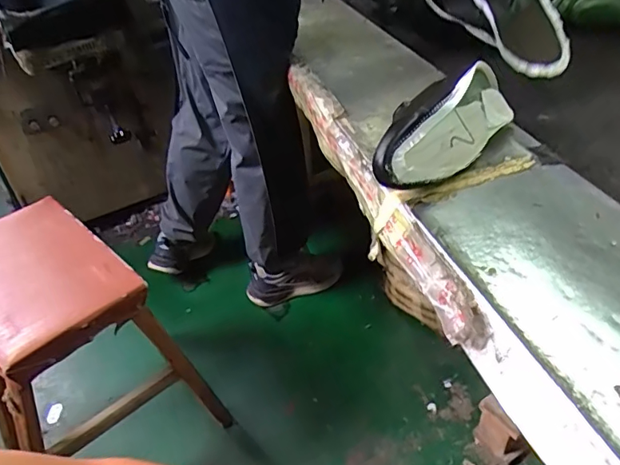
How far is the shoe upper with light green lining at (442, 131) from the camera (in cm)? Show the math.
Edges: (373, 175), (500, 91)
Physical size ≈ 19.5 cm
Size in pixels = √((500 − 373)² + (175 − 91)²) = 152 px
Focal length ≈ 520 px
Depth = focal length × physical size ÷ size in pixels = 520 × 19.5 ÷ 152 = 66.7 cm
